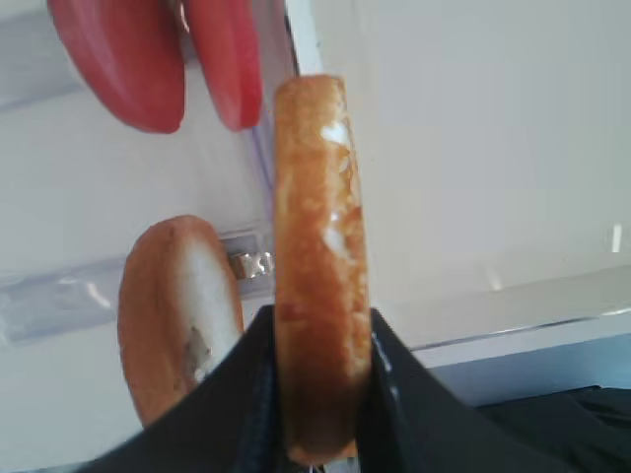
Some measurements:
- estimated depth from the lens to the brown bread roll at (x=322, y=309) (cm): 7.9
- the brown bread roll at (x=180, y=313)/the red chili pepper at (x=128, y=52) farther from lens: brown bread roll
